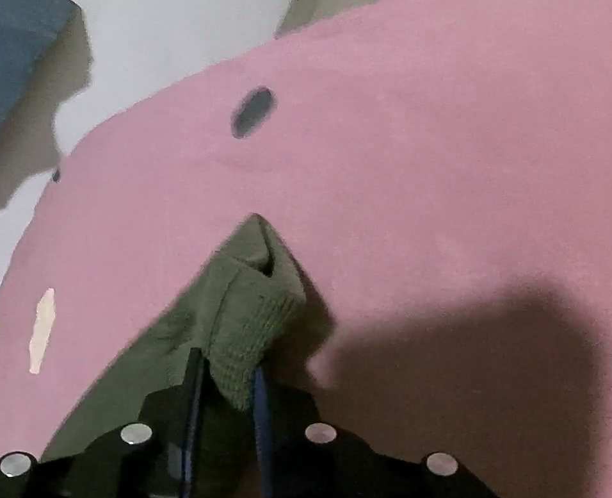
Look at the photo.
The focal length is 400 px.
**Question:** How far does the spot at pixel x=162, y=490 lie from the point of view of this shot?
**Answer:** 0.062 m

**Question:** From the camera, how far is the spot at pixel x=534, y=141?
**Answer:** 0.120 m

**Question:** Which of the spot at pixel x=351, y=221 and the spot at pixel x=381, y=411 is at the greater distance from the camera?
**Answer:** the spot at pixel x=351, y=221

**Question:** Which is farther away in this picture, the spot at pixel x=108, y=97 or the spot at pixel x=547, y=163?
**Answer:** the spot at pixel x=108, y=97

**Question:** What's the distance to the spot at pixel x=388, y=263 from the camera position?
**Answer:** 0.143 m

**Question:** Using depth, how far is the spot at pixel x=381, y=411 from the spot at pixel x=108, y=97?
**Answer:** 1.005 m

